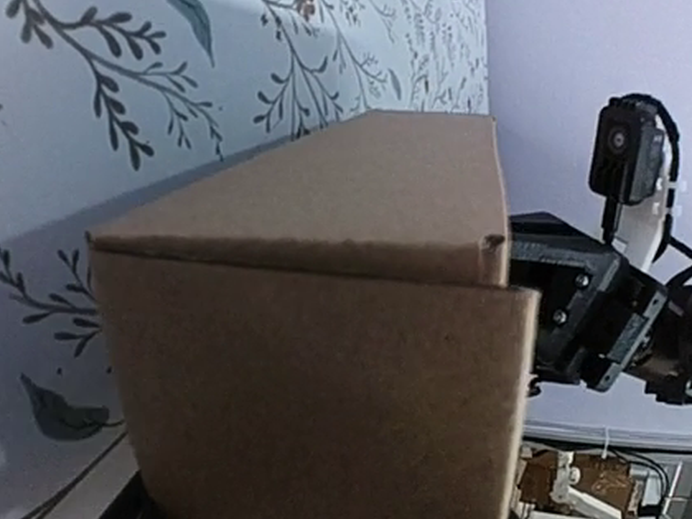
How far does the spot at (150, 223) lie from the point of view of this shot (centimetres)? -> It's roughly 6.4 centimeters from the lens.
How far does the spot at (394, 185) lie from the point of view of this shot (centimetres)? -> It's roughly 8.0 centimeters from the lens.
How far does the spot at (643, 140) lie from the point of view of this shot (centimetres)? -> It's roughly 25.4 centimeters from the lens.
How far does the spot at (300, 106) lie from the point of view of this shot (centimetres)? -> It's roughly 19.8 centimeters from the lens.
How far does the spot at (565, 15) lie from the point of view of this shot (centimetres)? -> It's roughly 64.2 centimeters from the lens.
